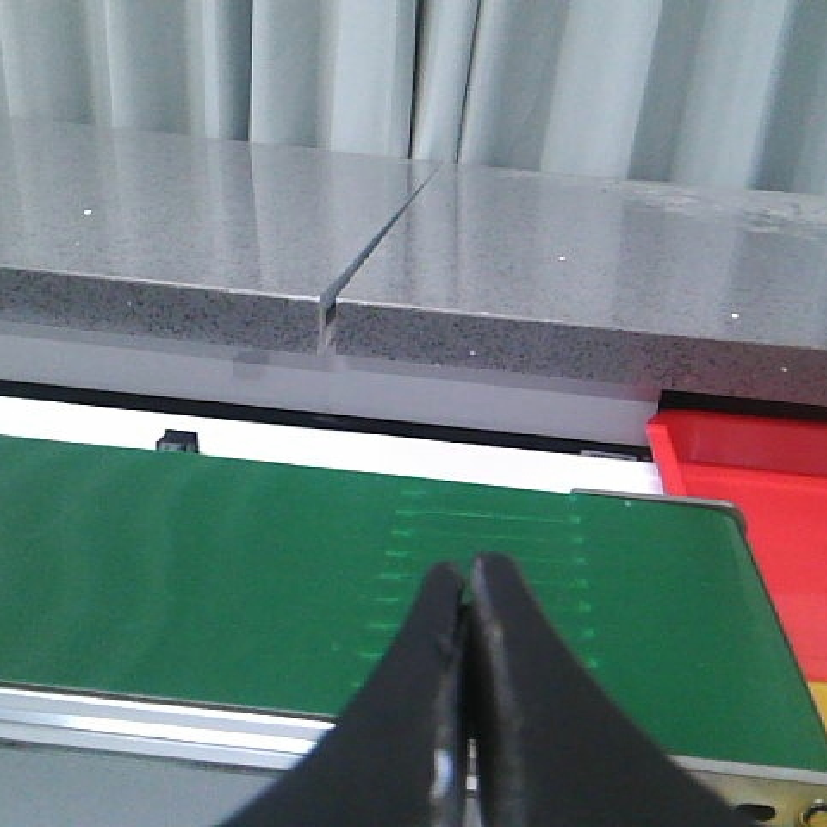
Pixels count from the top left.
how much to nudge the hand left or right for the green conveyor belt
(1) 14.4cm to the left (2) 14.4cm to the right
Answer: 1
